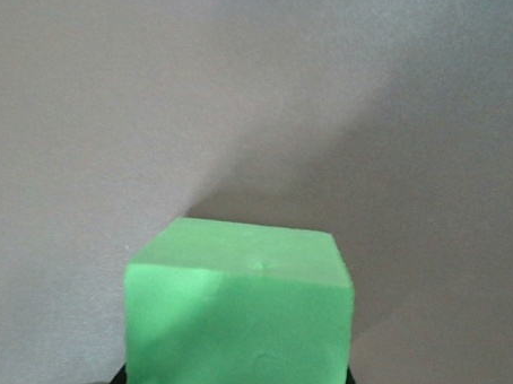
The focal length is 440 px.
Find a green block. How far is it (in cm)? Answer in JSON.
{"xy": [240, 308], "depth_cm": 11.4}
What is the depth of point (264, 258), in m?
0.129
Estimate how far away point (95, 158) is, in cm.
17.3
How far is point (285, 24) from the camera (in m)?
0.161
